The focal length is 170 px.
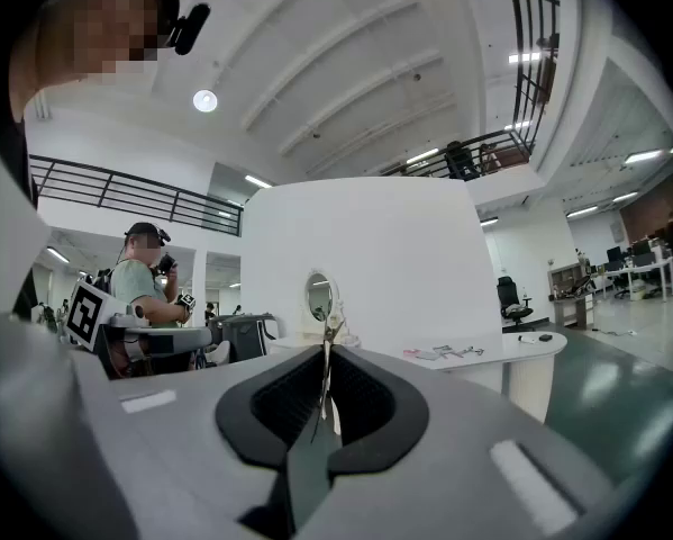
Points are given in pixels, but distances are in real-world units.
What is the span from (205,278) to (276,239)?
69.10 inches

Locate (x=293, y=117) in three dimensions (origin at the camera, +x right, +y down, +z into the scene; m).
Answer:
(-1.207, -4.394, 3.818)

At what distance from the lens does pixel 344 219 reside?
1.87m

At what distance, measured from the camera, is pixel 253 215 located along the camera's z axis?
3323 mm

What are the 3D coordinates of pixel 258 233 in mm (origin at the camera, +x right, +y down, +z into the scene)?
(-1503, -709, 3073)

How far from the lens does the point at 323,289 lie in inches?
77.99

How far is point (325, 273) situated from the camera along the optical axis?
192.0 centimetres

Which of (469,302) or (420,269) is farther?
(420,269)

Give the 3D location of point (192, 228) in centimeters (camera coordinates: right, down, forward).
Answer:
(-293.7, -83.6, 278.5)

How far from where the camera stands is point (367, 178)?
1.73 m

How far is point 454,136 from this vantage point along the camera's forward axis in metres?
3.81

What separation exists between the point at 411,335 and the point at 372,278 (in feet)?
2.07

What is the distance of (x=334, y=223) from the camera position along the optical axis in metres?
1.96

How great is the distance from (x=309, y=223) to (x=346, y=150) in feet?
14.55

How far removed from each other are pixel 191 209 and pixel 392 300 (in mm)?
4102

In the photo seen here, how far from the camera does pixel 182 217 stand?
271.6 centimetres

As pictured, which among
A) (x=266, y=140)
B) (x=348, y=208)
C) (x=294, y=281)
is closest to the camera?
(x=348, y=208)

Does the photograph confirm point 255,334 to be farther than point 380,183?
Yes

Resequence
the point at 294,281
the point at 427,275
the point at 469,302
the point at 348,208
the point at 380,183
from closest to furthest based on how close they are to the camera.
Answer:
the point at 469,302
the point at 427,275
the point at 380,183
the point at 348,208
the point at 294,281

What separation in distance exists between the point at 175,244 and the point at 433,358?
410.9 cm

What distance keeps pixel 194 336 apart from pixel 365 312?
1.57 m

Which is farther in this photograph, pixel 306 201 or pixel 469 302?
pixel 306 201

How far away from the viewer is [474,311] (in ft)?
3.50
